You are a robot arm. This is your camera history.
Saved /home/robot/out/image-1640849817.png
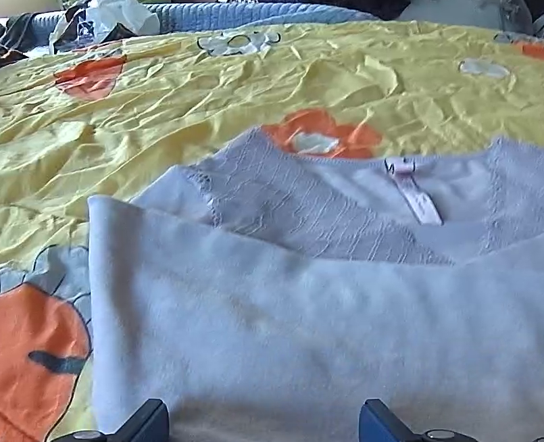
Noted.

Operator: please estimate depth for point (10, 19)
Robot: 1022 millimeters
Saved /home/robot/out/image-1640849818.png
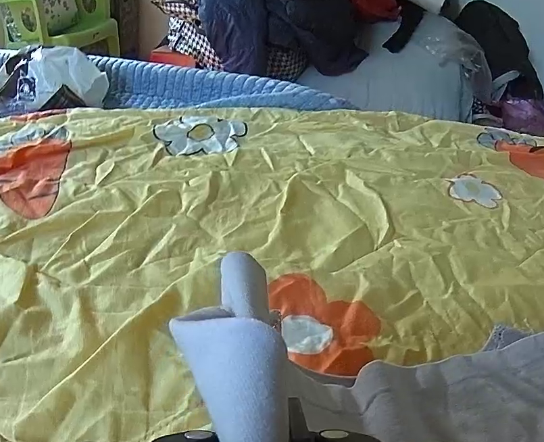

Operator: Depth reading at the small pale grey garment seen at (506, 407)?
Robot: 250 millimeters
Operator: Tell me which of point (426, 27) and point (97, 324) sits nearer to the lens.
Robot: point (97, 324)
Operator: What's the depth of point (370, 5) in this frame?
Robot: 1402 millimeters
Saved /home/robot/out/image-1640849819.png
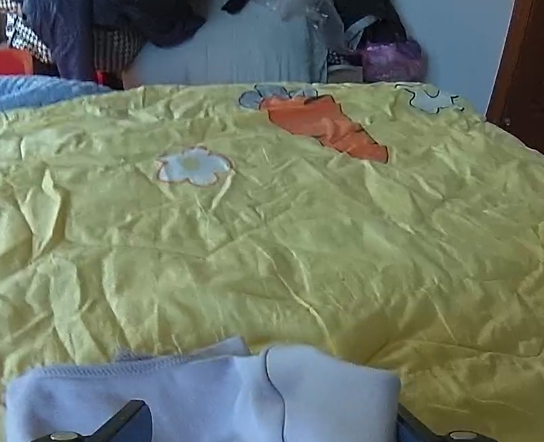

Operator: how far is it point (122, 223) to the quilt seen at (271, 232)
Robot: 108 millimeters
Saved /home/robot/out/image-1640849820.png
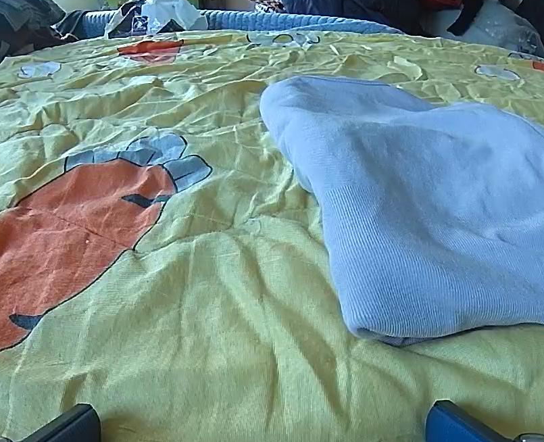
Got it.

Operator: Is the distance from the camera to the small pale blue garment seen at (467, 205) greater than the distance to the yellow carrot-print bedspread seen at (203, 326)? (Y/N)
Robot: Y
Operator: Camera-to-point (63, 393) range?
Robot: 145 millimeters
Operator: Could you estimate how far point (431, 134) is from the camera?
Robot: 249 millimeters
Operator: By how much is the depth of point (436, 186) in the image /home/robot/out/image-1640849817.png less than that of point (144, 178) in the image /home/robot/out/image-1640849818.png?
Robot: 142 millimeters
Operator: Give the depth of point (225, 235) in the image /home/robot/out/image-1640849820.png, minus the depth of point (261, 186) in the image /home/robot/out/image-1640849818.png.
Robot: -221 millimeters
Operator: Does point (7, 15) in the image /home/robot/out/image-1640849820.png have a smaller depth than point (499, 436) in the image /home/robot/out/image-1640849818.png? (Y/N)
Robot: N
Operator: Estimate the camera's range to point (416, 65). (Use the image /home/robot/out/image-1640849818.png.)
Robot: 1433 millimeters
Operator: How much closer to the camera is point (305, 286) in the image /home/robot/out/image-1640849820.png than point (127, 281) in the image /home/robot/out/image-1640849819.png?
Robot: 112 millimeters
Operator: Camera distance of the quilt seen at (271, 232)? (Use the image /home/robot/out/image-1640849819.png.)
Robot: 360 millimeters
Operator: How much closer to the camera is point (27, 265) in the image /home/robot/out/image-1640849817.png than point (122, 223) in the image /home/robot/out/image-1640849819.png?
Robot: 106 millimeters
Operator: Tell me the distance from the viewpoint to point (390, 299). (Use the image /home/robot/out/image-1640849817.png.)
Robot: 213 millimeters
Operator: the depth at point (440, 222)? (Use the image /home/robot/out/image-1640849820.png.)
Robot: 190 millimeters
